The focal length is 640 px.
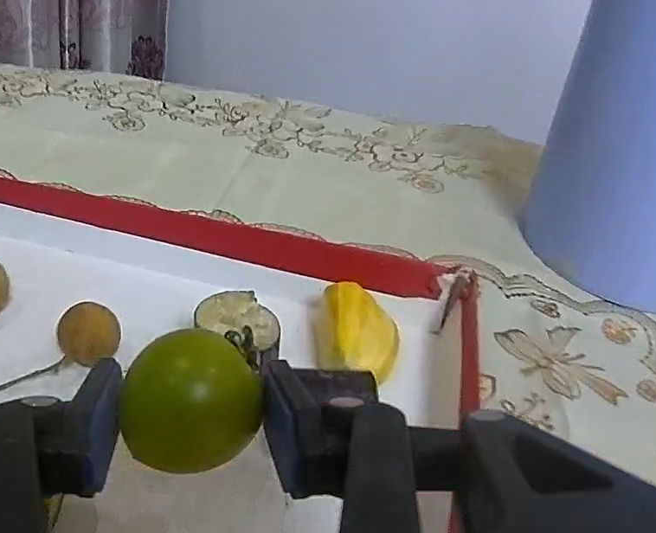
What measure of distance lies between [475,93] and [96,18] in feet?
2.338

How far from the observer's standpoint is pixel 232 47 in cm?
127.8

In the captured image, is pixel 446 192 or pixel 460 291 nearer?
pixel 460 291

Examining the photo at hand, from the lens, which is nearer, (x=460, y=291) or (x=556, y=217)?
(x=460, y=291)

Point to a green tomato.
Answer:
[189,400]

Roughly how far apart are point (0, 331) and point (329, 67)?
104.4cm

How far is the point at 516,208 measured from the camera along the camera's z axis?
476mm

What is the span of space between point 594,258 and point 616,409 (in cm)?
12.2

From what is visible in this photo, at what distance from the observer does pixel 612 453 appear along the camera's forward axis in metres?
0.269

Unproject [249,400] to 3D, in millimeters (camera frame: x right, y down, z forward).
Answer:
(-16, 28, 131)

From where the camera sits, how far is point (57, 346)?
26.7cm

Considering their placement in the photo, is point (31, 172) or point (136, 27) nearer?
point (31, 172)

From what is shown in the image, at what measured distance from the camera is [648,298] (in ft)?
1.255

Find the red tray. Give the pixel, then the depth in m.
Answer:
[176, 227], 0.320 m

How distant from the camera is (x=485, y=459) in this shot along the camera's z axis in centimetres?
8.2

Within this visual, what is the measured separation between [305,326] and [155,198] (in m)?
0.156

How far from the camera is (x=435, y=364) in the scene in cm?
29.4

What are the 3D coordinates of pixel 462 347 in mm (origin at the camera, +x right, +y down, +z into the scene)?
(58, 35, 272)

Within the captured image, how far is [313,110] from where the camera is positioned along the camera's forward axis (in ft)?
1.981
